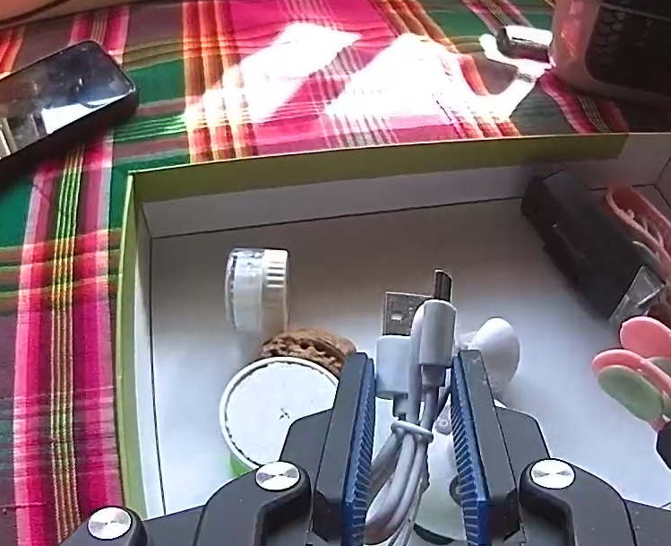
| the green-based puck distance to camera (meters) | 0.136 |
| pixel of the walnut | x=307, y=342 |
